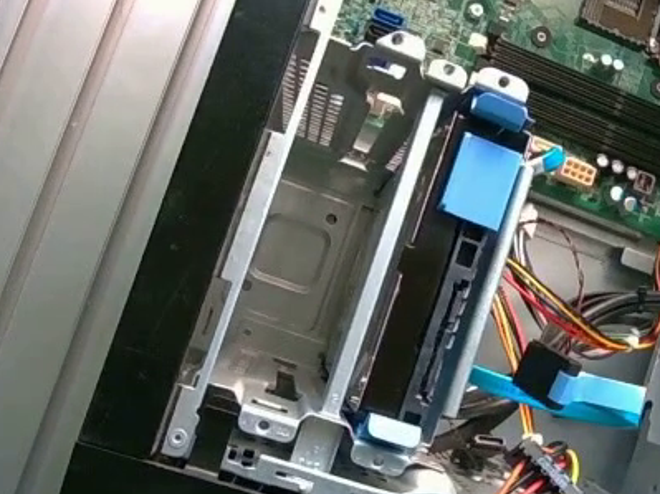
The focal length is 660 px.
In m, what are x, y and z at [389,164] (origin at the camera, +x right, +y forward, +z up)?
(0.030, 0.322, 0.040)

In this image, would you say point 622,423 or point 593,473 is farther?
point 593,473

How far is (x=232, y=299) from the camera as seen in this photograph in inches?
7.28

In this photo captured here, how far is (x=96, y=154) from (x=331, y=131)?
0.129 m

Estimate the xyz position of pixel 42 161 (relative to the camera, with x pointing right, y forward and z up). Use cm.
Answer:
(-14.7, 35.0, 4.4)

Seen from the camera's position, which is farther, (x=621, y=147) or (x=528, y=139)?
(x=621, y=147)

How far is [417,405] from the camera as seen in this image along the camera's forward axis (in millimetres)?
200

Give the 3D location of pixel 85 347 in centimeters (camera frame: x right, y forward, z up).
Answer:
(-12.5, 34.5, -5.2)

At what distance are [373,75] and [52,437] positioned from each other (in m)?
0.249

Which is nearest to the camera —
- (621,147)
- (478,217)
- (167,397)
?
(167,397)

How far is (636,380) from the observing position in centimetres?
34.5

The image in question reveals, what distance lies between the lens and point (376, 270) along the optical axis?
0.664 feet

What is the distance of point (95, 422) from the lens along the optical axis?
0.173m

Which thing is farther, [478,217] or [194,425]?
[478,217]

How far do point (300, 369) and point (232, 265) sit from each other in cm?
15.0

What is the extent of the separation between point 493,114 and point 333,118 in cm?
10.0

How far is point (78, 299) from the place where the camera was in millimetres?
347

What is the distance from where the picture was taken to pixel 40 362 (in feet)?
1.125

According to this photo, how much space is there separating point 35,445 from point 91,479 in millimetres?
193

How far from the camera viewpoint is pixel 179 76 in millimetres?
359

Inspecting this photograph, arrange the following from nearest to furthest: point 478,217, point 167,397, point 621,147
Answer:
point 167,397, point 478,217, point 621,147

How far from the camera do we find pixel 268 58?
184 mm

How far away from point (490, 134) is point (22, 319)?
25.9cm
